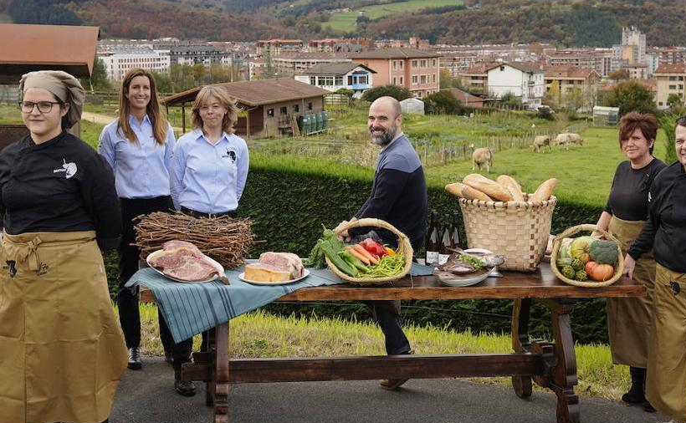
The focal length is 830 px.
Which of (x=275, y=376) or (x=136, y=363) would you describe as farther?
(x=136, y=363)

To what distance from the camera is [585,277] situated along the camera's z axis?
14.5ft

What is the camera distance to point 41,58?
4.87 m

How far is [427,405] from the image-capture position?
500 centimetres

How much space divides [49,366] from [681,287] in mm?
3134

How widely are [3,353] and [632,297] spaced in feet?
10.8

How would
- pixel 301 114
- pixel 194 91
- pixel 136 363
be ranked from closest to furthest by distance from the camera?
1. pixel 136 363
2. pixel 194 91
3. pixel 301 114

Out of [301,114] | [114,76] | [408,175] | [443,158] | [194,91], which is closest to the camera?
[408,175]

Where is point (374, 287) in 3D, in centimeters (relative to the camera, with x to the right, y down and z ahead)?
(16, 39, 427)

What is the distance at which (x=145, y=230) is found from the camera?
4551 mm

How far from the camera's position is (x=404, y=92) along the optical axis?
68175 mm

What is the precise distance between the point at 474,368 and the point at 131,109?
8.57 feet

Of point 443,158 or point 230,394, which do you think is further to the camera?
point 443,158

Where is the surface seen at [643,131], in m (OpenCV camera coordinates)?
(1.75, -0.47, 4.86)

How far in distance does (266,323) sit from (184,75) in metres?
53.3

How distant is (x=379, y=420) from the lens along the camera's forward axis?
188 inches

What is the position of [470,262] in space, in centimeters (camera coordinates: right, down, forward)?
(67, 26, 437)

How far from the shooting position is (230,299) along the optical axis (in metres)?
4.17

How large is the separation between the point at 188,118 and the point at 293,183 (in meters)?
33.7

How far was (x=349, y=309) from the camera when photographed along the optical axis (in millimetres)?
8932

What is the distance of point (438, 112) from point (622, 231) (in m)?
55.1

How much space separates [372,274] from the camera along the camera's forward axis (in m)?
4.28

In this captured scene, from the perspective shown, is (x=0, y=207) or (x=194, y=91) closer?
(x=0, y=207)
